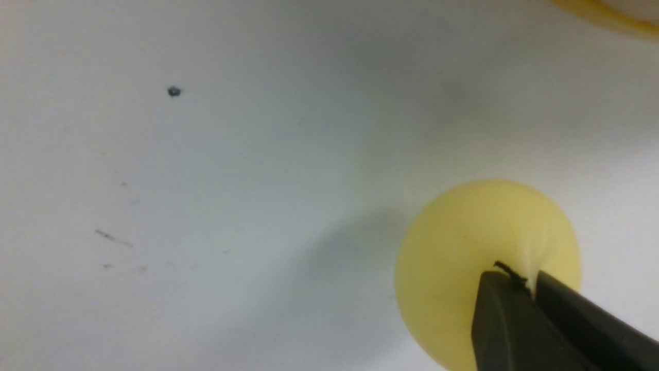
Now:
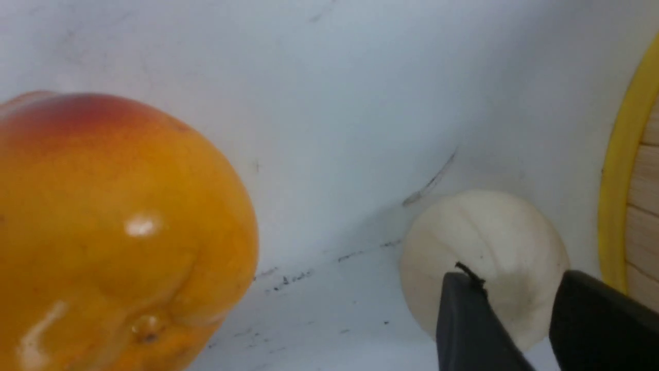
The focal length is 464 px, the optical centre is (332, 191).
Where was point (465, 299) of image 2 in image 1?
on the gripper
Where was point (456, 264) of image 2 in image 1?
moved
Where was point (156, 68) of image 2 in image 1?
out of view
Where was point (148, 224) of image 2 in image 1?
out of view
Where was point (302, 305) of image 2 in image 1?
out of view
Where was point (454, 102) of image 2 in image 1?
out of view
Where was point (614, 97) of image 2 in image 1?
out of view
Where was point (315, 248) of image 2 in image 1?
out of view
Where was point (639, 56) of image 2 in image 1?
out of view
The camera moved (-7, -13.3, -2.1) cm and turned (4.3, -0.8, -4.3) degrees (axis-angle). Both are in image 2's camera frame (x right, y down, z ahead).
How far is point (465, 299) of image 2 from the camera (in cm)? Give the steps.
Same point in image 1: it moves with the camera, so can't triangulate
Estimated depth: about 10.0 cm
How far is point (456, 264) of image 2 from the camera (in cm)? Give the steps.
Same point in image 1: it moved, so can't triangulate
Estimated depth: about 12.4 cm
